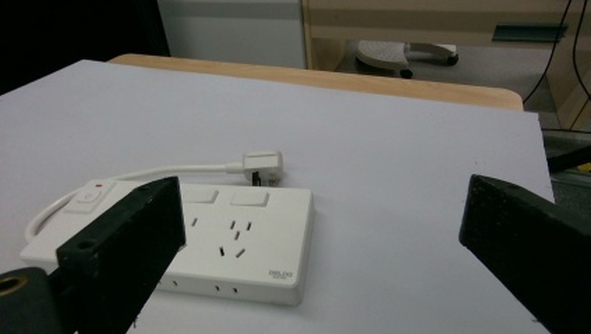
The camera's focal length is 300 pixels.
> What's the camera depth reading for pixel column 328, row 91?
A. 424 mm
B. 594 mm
A. 424 mm
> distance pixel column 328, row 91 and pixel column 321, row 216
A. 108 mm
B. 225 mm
B. 225 mm
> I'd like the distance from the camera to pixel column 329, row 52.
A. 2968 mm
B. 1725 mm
B. 1725 mm
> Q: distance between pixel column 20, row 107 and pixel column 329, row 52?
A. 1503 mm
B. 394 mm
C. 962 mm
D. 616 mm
A. 1503 mm
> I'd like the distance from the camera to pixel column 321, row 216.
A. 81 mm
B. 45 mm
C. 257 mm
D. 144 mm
C. 257 mm
